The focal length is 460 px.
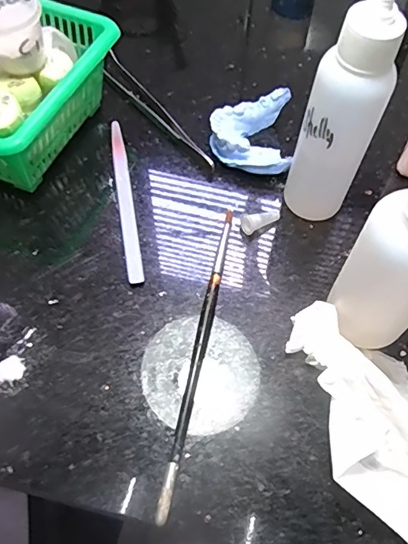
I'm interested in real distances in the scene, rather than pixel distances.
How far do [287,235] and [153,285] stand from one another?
0.095 m

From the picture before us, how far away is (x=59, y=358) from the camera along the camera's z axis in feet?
0.827

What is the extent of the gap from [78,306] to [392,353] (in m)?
0.184

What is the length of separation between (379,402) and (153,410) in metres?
0.120

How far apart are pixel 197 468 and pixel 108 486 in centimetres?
4.4

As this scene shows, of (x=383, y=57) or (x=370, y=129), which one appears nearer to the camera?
(x=383, y=57)

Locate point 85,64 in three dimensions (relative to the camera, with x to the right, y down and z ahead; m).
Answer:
(-0.072, -0.125, 0.296)

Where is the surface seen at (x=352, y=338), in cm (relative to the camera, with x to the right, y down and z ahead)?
(8.3, 3.7, 24.9)

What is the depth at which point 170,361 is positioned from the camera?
0.252 meters

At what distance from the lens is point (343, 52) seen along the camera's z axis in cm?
22.6

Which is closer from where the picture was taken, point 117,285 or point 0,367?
point 0,367

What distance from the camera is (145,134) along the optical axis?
0.347 metres

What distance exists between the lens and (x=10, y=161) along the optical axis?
11.28 inches

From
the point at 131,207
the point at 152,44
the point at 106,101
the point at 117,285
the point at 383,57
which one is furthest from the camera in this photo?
the point at 152,44

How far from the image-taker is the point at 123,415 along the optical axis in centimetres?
23.5

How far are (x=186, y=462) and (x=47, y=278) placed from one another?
0.450ft

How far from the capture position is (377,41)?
0.698ft

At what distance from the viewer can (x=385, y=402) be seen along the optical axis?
23.1 cm

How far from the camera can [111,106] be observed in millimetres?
361

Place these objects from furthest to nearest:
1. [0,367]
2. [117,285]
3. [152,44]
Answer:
[152,44] > [117,285] > [0,367]

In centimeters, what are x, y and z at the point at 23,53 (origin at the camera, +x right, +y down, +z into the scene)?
(-10.4, -12.4, 28.2)

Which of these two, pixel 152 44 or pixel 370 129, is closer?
pixel 370 129
